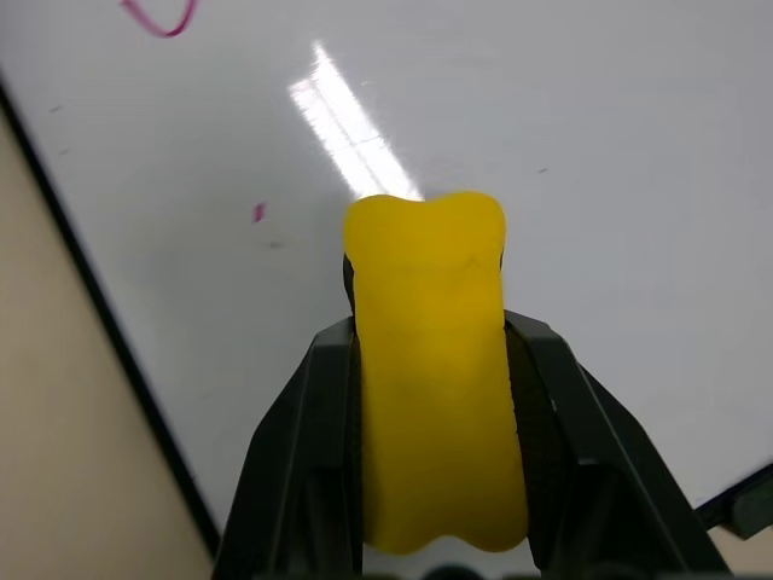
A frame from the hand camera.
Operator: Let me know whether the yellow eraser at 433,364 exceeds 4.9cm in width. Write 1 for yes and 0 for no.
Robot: 0
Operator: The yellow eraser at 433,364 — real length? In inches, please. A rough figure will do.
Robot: Approximately 2in
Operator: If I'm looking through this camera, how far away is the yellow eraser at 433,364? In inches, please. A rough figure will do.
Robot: Approximately 3in
